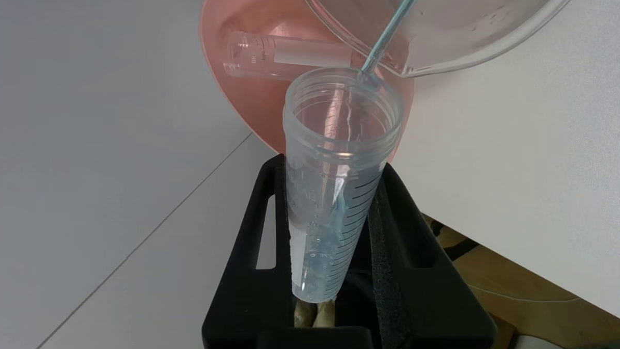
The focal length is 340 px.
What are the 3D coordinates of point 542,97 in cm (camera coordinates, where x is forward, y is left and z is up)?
(19.9, -13.6, 4.5)

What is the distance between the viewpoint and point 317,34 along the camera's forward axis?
0.24 metres

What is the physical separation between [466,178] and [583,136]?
3.65 inches

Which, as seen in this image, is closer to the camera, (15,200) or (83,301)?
(15,200)

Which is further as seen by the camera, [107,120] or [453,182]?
[453,182]

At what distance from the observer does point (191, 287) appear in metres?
0.49

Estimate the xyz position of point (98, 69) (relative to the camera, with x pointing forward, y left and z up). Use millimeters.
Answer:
(241, 157, 78)

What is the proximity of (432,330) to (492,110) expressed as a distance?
0.662 ft

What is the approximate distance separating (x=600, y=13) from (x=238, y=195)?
418 mm

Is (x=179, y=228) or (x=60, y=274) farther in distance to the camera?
(x=179, y=228)

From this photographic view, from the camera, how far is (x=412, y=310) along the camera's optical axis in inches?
2.69

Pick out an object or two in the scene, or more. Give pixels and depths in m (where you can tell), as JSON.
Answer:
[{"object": "bowl", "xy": [260, 96], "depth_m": 0.275}, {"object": "container", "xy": [452, 34]}, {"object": "thin blue stream", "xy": [385, 37]}]

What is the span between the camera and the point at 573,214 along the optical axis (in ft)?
0.80

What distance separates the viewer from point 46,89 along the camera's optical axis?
0.717 ft

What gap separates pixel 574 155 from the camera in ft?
0.70

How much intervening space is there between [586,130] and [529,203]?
0.265 ft

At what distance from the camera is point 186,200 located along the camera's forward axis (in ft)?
1.30

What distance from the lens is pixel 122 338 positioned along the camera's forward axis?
408 millimetres
